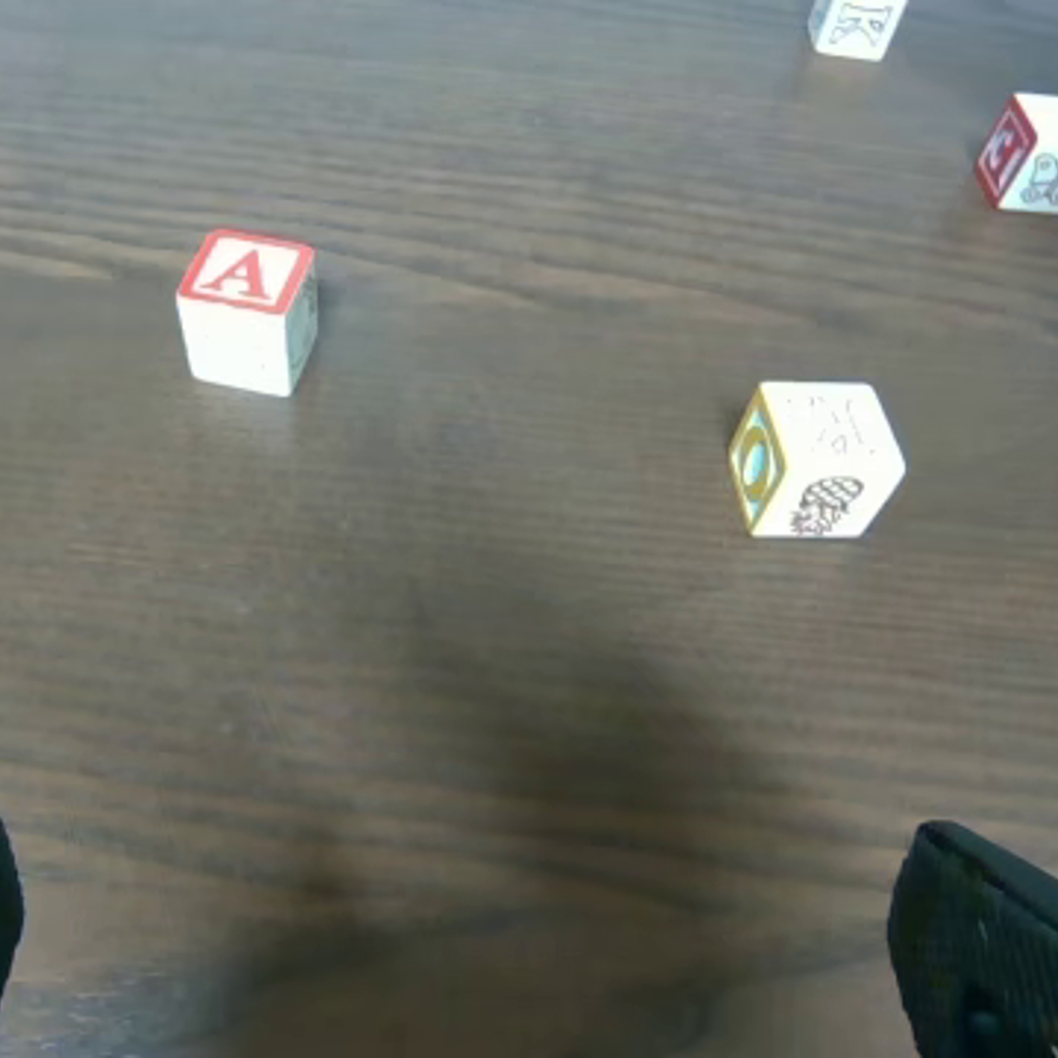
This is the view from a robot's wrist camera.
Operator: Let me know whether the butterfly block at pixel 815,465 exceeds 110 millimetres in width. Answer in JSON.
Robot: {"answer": false}
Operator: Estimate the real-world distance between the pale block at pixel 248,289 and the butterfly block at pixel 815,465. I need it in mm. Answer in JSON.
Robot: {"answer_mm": 151}
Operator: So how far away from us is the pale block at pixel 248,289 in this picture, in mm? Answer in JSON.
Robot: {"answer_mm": 251}
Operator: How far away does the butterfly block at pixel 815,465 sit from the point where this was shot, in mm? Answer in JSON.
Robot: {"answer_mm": 230}
